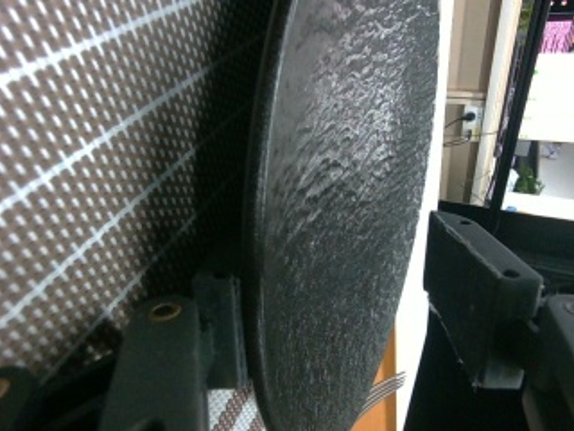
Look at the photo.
Seen from the camera, of the surface at <26, 268> and the surface at <512, 237> the further one is the surface at <512, 237>.
Relative to the camera, the surface at <528, 234> sits at a depth of 143.0 cm.
Seen from the camera, of the surface at <510, 212> and the surface at <404, 309> the further one is the surface at <510, 212>.
